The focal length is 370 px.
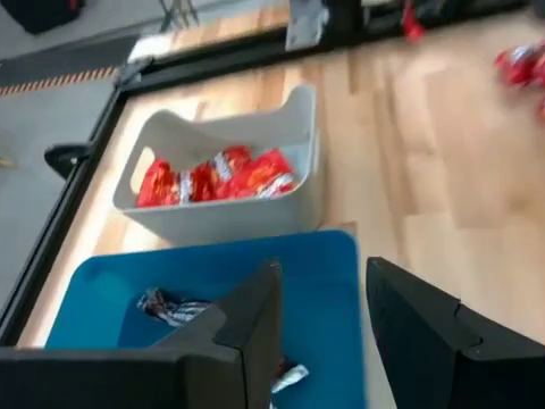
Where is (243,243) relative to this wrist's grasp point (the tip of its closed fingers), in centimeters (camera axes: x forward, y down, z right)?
(18.6, 1.1, -3.9)

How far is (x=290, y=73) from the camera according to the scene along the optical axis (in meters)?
0.517

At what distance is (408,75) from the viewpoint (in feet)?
1.444

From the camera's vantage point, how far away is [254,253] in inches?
11.99

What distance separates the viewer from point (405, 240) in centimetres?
32.1

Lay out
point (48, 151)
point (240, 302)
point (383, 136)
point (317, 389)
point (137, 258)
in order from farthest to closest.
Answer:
point (48, 151)
point (383, 136)
point (137, 258)
point (317, 389)
point (240, 302)

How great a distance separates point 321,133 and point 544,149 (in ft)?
0.731

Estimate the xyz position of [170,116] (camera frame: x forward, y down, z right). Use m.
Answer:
(0.417, -0.098, -0.113)

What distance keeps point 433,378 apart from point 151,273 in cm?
31.5

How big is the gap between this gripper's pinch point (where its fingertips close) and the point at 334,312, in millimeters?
212

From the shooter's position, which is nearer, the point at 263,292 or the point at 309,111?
the point at 263,292

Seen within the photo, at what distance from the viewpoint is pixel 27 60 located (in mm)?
3298

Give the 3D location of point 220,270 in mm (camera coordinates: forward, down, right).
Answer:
(331, 59, -46)

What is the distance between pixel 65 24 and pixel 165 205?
158.66 inches

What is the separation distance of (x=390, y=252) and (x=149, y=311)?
0.741 feet

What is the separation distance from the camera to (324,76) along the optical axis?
0.489 meters

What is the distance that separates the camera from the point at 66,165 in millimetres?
536

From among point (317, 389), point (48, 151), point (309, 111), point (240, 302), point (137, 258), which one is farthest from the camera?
point (48, 151)

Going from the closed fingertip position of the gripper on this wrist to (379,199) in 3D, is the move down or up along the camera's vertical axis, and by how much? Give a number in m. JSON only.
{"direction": "up", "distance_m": 0.025}

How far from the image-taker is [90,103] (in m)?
2.512

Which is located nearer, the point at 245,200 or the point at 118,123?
the point at 245,200

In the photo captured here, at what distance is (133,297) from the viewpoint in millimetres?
377

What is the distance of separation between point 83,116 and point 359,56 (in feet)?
7.835

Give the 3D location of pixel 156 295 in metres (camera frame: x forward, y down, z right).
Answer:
(0.348, 0.085, -0.108)

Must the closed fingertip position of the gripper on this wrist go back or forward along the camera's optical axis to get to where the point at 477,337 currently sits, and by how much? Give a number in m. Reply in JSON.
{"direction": "back", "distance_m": 0.050}

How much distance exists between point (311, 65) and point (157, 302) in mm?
368

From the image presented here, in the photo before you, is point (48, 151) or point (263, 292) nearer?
point (263, 292)
